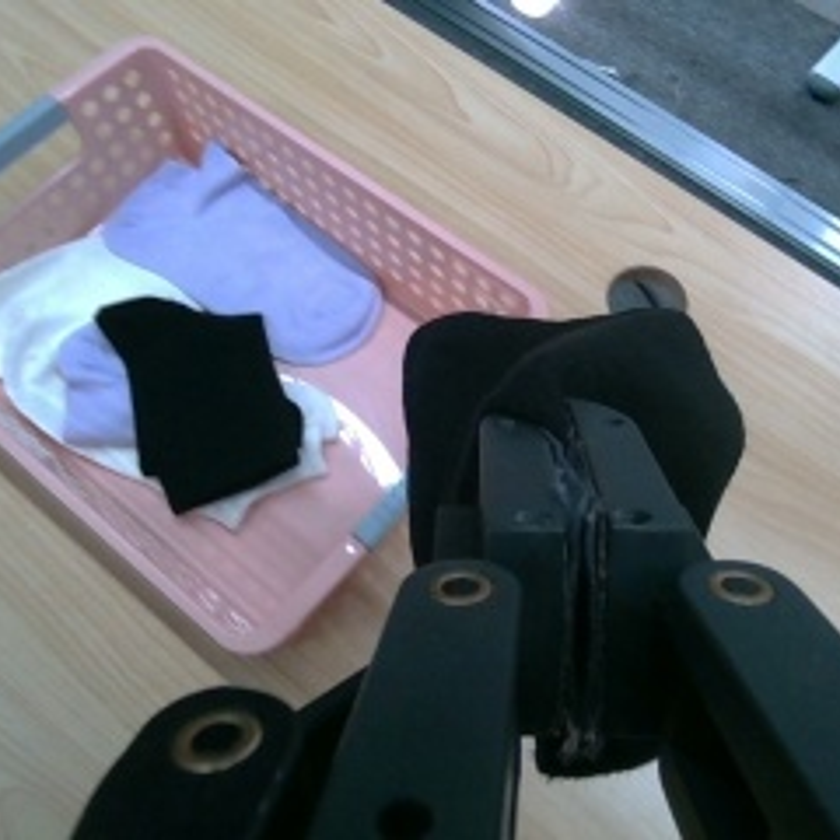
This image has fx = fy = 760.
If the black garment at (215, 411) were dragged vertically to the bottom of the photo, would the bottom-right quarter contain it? No
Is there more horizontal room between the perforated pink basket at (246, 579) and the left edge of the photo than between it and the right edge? No
